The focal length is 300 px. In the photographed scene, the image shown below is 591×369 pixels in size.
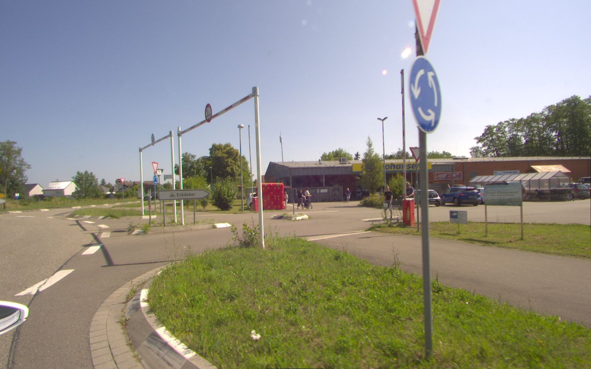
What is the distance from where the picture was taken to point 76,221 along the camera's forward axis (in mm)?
15048

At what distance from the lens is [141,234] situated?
1071 cm

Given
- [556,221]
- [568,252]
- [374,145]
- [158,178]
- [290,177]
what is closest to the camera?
[568,252]

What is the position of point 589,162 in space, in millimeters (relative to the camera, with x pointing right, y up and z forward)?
(53480, 4914, 54986)

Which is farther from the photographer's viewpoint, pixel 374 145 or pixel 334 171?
pixel 334 171

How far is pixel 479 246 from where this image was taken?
8095 mm

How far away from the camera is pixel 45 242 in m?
9.06

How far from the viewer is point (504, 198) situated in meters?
9.11

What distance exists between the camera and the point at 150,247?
27.0 ft

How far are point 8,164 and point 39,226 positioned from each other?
17983 mm

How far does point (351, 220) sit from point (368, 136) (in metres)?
18.6

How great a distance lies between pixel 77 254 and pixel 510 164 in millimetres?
61815

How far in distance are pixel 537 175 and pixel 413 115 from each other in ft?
116

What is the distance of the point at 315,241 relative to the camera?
8.80 metres

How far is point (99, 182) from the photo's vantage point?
59511 millimetres

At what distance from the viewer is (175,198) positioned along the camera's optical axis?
1216 cm

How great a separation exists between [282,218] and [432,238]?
8360 millimetres

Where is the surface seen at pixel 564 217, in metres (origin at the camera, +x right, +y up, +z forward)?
(12.28, -1.19, 13.83)

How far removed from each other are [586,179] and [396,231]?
59.2 meters

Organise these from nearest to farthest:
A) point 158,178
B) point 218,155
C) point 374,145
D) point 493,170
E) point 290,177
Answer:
point 158,178
point 374,145
point 290,177
point 493,170
point 218,155

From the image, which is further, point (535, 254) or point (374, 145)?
point (374, 145)

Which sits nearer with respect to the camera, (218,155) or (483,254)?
(483,254)

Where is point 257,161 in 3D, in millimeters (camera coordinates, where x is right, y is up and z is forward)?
(-957, 686, 7582)
